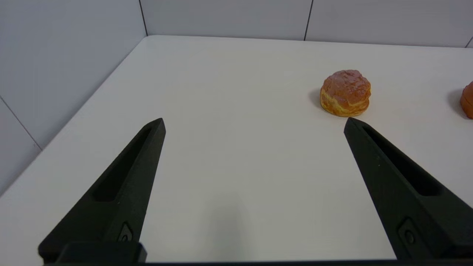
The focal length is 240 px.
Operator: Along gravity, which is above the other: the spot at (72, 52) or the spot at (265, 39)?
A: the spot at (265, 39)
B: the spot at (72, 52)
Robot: B
